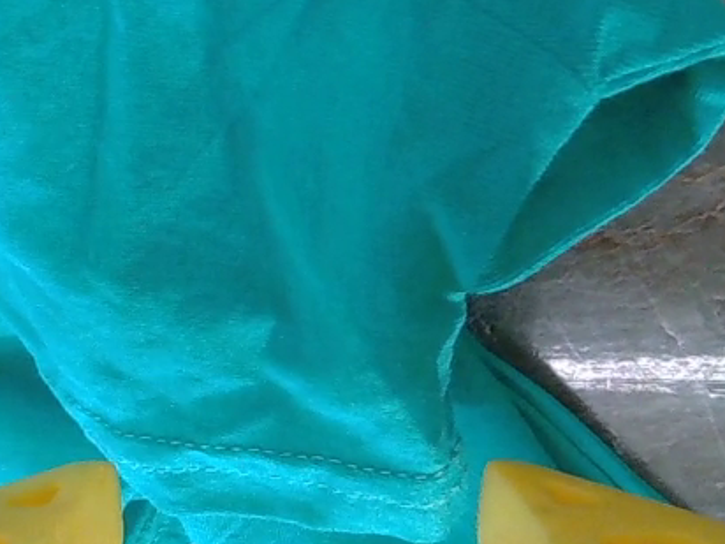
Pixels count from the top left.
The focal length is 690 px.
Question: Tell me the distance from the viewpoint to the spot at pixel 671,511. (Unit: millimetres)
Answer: 79 mm

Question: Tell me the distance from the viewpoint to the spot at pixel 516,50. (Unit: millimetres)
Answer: 86 mm

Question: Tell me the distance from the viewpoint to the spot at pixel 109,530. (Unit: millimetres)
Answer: 88 mm

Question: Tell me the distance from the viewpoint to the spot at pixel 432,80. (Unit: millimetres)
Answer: 90 mm

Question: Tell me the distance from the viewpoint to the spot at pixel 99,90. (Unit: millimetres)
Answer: 100 mm

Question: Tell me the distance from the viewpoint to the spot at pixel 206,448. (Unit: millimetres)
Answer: 107 mm

